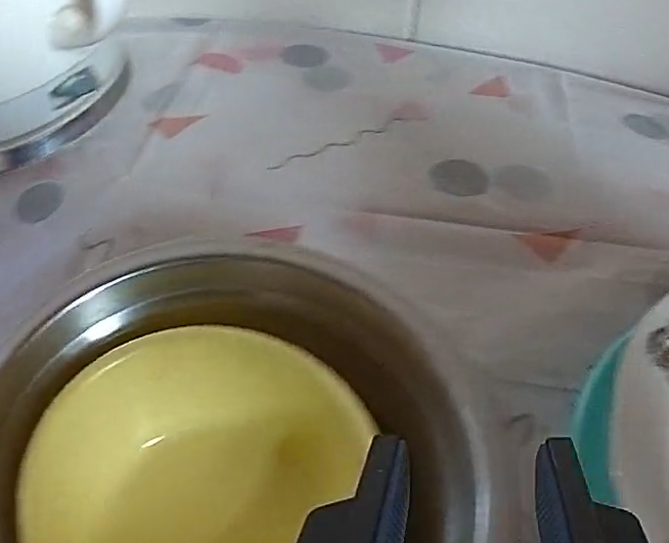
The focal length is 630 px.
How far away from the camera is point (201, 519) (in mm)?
202

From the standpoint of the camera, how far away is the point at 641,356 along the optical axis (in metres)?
0.20

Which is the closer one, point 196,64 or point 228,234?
point 228,234

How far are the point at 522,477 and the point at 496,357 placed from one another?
54mm

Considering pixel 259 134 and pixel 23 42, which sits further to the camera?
pixel 259 134

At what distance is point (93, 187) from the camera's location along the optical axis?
1.039ft

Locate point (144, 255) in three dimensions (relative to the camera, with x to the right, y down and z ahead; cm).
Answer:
(-6.9, -0.6, 22.1)

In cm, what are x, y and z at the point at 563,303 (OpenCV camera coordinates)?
(10.3, 1.4, 27.1)

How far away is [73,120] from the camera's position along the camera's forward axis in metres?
0.34

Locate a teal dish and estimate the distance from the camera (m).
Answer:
(591, 405), 0.225 m

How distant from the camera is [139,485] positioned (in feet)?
0.68

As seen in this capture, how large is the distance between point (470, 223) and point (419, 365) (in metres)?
0.13

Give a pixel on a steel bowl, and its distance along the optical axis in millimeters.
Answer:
[448,395], 187 millimeters

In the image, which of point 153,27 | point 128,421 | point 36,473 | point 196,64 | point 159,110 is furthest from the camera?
point 153,27

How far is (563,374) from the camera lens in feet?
0.81

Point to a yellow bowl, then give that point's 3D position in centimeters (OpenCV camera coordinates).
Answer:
(187, 466), at (-5.4, 6.8, 21.4)

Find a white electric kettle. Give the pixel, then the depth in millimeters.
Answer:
(3,6), 270 millimeters

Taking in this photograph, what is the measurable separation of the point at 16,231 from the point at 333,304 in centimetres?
19.0

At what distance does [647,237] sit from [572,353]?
94mm

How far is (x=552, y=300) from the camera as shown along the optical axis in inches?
10.69

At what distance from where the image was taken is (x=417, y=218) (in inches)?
11.99
